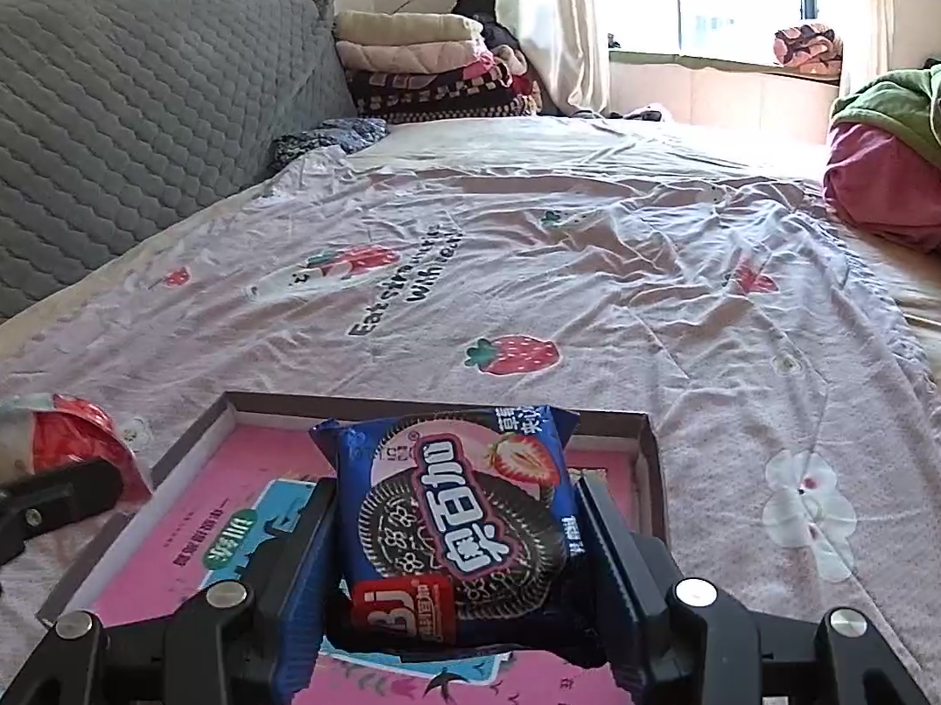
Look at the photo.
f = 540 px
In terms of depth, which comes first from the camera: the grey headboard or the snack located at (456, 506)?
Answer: snack
